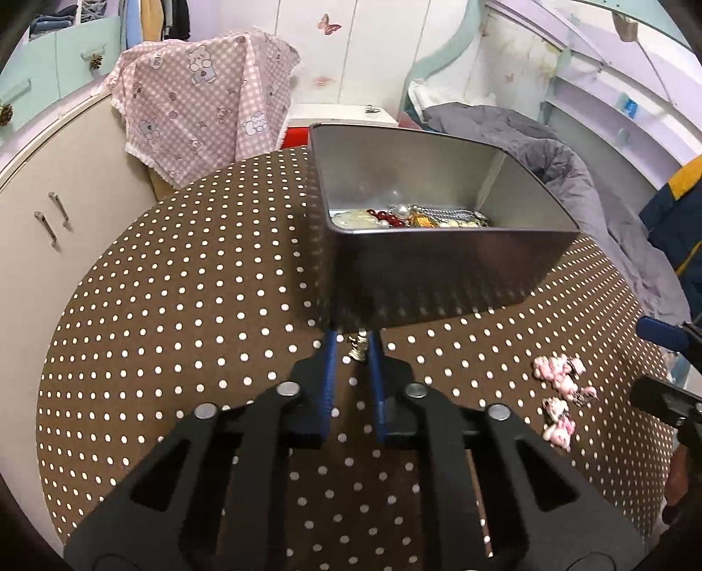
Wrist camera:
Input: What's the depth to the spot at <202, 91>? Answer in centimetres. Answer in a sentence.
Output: It's roughly 58.8 centimeters from the lens.
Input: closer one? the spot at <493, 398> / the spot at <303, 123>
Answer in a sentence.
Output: The spot at <493, 398> is closer.
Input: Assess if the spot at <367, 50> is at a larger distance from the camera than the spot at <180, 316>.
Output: Yes
